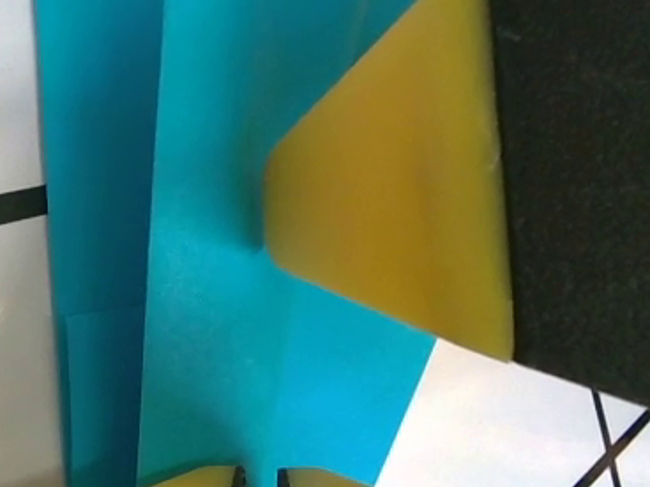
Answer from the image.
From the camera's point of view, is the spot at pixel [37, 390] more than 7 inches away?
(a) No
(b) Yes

a

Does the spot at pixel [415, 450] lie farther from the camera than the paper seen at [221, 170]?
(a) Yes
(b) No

a

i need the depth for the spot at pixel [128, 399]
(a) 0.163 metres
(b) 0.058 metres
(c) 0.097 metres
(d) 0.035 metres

c

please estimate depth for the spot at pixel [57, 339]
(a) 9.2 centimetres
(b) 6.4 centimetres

a

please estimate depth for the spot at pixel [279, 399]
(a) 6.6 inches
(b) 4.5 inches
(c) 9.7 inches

b

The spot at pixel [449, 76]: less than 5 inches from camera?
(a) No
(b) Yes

b

